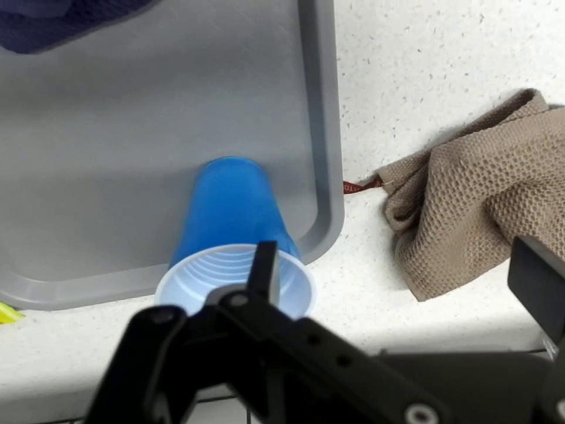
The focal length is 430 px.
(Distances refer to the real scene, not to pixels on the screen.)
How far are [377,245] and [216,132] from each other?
18.8 centimetres

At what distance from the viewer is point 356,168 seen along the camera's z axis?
0.35m

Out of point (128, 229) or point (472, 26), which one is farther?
point (128, 229)

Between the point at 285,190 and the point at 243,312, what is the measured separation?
25.2cm

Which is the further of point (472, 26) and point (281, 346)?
point (472, 26)

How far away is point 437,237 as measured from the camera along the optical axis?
0.34 metres

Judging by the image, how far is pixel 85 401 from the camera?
50.6cm

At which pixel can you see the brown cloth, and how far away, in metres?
(521, 188), 0.332 metres

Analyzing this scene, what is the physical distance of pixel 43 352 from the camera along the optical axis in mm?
449

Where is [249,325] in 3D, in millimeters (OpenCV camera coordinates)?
(-7, 26, 99)

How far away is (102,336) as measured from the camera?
44.4 centimetres

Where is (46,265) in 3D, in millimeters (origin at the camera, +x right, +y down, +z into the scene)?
(-197, 45, 378)

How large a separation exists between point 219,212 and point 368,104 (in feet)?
0.47

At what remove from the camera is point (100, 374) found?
48.0cm

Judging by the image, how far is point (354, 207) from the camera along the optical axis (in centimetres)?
37.6

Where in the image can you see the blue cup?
[230,206]

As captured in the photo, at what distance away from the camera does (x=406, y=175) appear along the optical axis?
356 mm

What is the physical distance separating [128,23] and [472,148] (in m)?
0.25

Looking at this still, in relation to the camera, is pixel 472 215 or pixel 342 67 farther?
pixel 472 215
